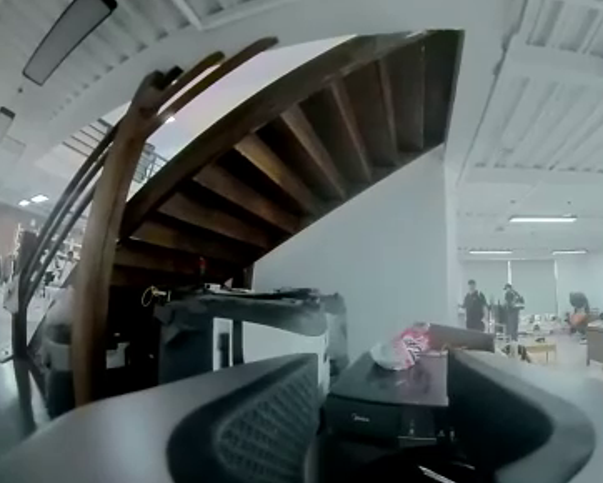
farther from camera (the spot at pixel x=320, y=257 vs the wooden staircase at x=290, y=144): the spot at pixel x=320, y=257
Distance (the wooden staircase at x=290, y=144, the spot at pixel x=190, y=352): 1.22m
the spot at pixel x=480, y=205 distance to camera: 3.38m
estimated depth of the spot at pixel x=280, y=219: 2.25m
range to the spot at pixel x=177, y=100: 1.47m
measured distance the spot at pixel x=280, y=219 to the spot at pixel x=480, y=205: 3.27m
